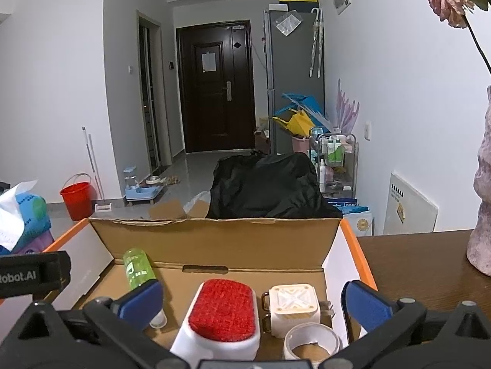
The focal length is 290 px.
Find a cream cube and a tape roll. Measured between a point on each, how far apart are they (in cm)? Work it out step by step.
Cream cube: at (293, 306), depth ≈ 23.0 cm
Tape roll: at (310, 339), depth ≈ 22.0 cm
Difference in the image plane ≈ 3.1 cm
Depth difference = 23.0 - 22.0 = 1.0 cm
Distance = sqrt(difference in the image plane^2 + depth difference^2) = sqrt(3.1^2 + 1.0^2) = 3.3 cm
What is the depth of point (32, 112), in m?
2.064
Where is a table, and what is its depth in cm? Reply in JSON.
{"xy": [427, 283], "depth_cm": 28.4}
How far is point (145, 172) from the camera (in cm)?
306.3
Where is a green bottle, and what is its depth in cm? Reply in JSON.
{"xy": [137, 267], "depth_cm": 29.1}
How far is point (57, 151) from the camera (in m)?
2.243
